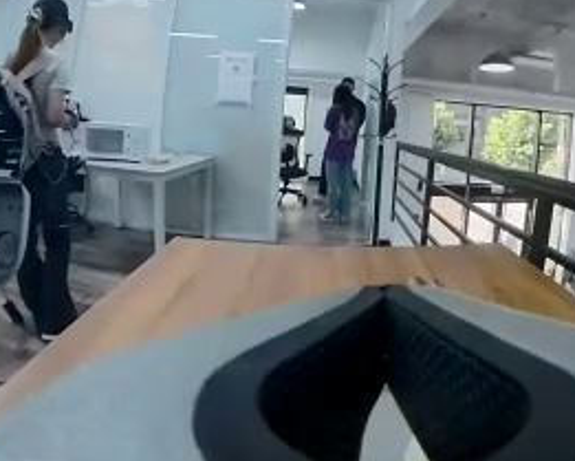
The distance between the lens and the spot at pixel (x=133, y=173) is 2.2m.
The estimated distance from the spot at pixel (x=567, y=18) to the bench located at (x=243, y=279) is 6.2m.
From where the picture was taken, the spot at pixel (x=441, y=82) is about 4.8m away.
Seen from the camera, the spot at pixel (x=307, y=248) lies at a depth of 1.0m.
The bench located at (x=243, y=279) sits 0.8m from the camera.
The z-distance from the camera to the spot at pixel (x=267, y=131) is 3.0m.
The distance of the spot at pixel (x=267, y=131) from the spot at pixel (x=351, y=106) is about 1.1m.
